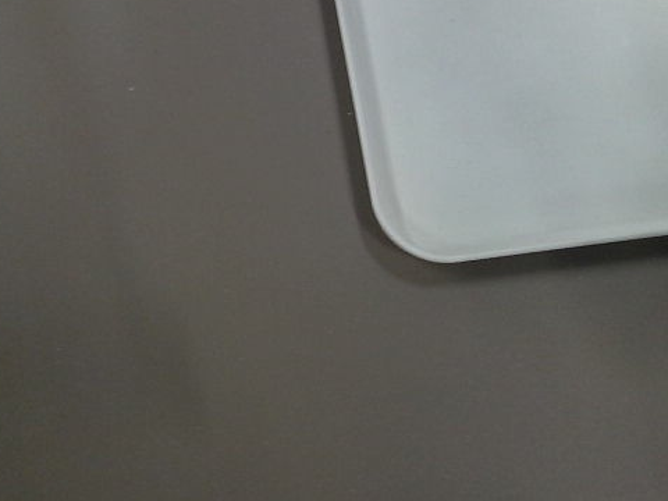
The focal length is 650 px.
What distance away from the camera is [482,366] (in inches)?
11.96

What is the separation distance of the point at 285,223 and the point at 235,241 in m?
0.03

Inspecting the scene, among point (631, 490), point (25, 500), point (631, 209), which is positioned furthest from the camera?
point (631, 209)

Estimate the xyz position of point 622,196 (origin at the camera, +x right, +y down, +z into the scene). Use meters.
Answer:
(0.145, -0.027, 0.331)

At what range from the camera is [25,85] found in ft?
1.03

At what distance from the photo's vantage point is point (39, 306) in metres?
0.29

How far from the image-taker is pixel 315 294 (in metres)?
0.30

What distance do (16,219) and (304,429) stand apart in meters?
0.17

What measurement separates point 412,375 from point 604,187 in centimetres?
13.8

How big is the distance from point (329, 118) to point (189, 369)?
0.14 m

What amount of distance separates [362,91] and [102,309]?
6.54 inches

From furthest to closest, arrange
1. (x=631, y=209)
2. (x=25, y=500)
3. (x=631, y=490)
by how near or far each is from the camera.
(x=631, y=209) → (x=631, y=490) → (x=25, y=500)

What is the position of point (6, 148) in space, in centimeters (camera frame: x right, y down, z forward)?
(-15.7, -4.9, 30.6)

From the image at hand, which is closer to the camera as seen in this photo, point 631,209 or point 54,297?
point 54,297

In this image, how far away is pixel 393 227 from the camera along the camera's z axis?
31.2cm

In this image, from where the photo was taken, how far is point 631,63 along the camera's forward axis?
0.35m

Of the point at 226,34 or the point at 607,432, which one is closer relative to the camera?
the point at 607,432

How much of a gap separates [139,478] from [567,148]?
259 mm

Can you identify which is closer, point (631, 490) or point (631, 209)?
point (631, 490)

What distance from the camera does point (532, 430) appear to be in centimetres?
29.9

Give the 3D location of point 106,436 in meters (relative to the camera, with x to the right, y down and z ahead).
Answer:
(-0.100, 0.082, 0.280)

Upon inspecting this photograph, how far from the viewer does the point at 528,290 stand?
0.32 m

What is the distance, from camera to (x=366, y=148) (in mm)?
318
